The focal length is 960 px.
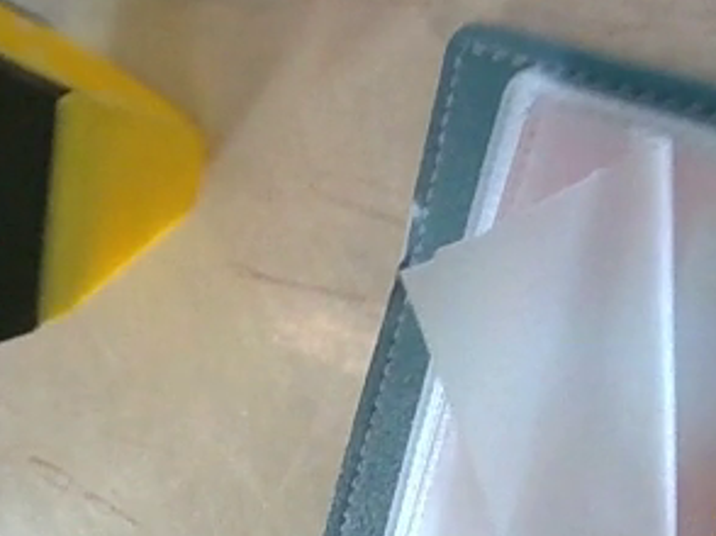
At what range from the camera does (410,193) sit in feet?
0.495

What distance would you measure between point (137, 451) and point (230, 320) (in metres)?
0.040

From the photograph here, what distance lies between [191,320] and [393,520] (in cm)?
5.2

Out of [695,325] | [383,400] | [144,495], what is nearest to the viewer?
[695,325]

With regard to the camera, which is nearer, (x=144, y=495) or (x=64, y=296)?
(x=64, y=296)

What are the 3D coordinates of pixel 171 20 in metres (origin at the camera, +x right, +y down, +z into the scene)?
(-0.034, -0.044, 0.167)

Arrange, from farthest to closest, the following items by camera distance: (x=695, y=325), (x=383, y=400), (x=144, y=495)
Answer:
(x=144, y=495) > (x=383, y=400) > (x=695, y=325)

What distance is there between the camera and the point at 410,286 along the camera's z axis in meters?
0.144

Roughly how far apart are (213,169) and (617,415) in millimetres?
80

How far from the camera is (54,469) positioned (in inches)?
8.19

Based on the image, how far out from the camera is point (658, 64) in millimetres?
129

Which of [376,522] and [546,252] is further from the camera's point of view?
[376,522]

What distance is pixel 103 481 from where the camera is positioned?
0.659ft

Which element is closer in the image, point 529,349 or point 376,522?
point 529,349

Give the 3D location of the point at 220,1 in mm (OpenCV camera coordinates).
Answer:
(-24, -46, 161)

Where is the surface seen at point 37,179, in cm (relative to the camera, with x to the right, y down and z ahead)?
(-4.5, -1.3, 13.2)

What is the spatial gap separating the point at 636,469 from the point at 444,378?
0.093 feet

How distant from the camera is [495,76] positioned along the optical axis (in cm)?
13.8

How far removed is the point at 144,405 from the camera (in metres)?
0.190

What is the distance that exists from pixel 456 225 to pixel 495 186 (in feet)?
0.037

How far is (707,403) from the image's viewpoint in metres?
0.126

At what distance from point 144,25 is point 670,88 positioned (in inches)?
3.67

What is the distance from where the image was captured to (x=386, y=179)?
0.153 metres
